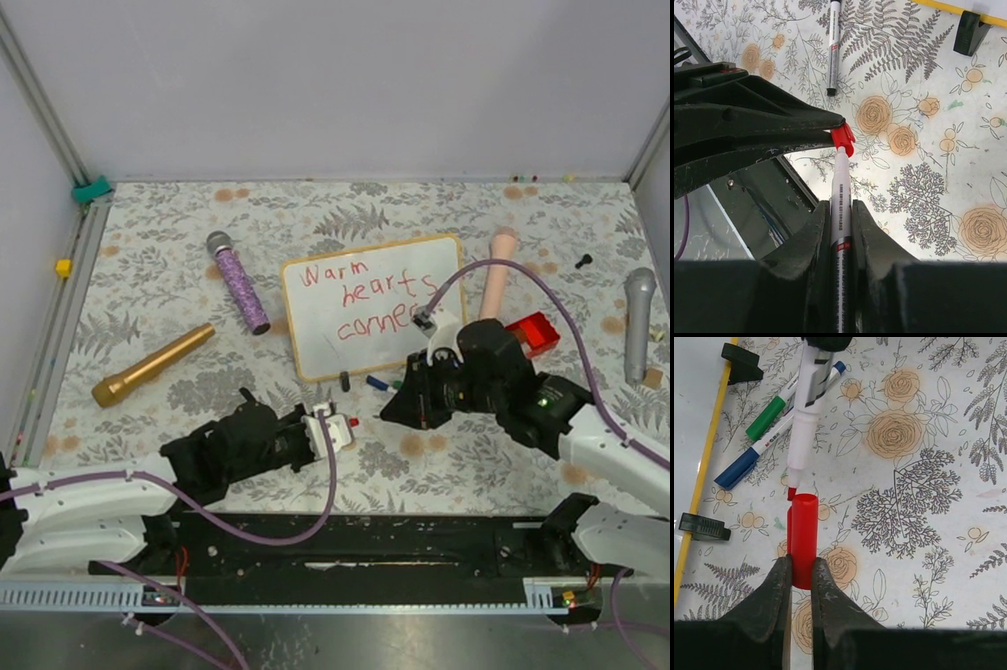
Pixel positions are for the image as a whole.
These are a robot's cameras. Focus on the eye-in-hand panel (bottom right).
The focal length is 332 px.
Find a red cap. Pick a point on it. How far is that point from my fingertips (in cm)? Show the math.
Where the fingertips would meet: at (801, 567), depth ≈ 14.9 cm
Red cap: at (803, 538), depth ≈ 13.5 cm
Ahead = object depth - fingertip depth = 13.5 - 14.9 = -1.4 cm
Right of the fingertips ≈ 0.1 cm
Down from the fingertips ≈ -1.3 cm
Total distance = √(ahead² + right² + down²) = √((-1.4)² + 0.1² + (-1.3)²) = 1.9 cm
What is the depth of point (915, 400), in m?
0.244
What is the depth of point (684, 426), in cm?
26.0
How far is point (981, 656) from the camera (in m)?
0.032
